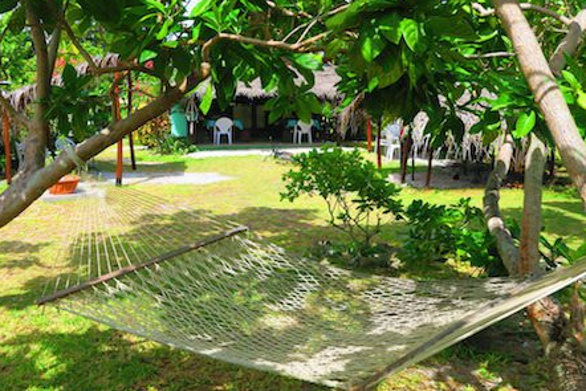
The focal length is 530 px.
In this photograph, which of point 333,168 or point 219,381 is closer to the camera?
point 219,381

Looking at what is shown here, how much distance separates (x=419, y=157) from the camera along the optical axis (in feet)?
38.4

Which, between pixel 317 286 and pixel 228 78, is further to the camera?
pixel 317 286

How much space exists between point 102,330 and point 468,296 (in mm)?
2172

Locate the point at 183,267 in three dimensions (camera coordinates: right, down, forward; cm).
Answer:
(-64, 42, 308)

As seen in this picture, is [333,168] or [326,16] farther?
[333,168]

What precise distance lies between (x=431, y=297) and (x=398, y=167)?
8011 millimetres

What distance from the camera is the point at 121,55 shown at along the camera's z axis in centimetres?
158

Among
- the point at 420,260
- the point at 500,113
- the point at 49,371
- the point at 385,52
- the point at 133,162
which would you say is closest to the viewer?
the point at 385,52

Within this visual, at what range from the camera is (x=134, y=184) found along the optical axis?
8.56 m

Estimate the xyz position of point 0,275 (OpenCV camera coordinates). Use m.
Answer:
(-2.37, 0.64, 4.16)

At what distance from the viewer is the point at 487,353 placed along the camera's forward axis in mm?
3097

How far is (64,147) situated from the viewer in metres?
2.15

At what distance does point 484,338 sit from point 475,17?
1.92m

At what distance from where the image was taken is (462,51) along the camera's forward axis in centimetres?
194

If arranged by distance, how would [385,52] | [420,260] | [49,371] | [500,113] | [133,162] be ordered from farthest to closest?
1. [133,162]
2. [420,260]
3. [49,371]
4. [500,113]
5. [385,52]

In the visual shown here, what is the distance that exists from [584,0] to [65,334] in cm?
341

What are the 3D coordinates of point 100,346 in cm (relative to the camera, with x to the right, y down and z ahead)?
(-111, 87, 302)

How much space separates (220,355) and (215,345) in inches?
8.5

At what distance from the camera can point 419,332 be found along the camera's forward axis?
205cm

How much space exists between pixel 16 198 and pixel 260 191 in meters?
5.88

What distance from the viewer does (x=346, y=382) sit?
1501 millimetres

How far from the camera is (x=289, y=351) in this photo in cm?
216
